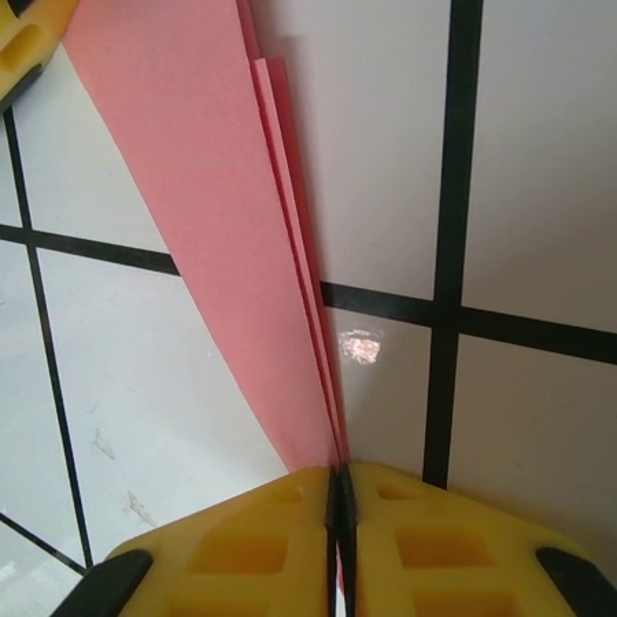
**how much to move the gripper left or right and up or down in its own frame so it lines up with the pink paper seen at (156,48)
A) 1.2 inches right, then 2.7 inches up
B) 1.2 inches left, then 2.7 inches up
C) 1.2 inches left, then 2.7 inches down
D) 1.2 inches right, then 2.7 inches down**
B) 1.2 inches left, then 2.7 inches up

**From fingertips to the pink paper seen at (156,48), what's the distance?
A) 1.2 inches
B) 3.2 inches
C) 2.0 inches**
B) 3.2 inches

